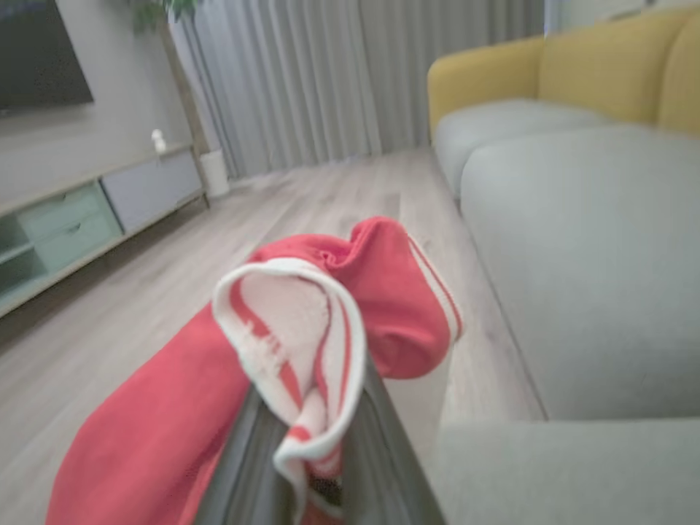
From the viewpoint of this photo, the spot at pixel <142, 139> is two hundred fifty-one centimetres away.
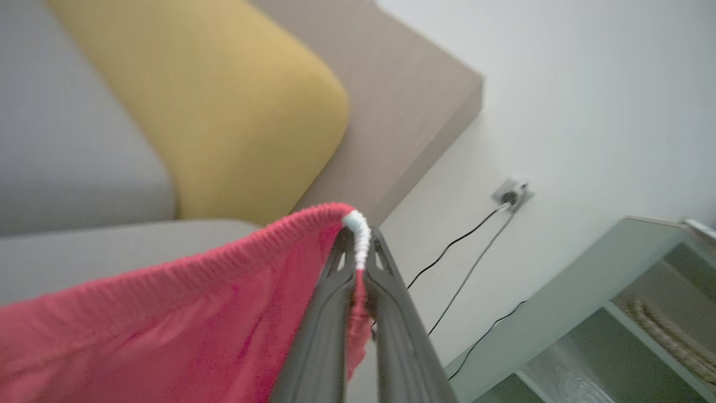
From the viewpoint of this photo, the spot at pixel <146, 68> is fifty-five centimetres away.
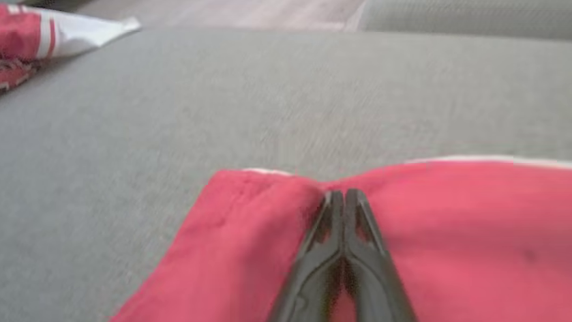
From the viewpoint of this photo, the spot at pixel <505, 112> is seventeen centimetres away.
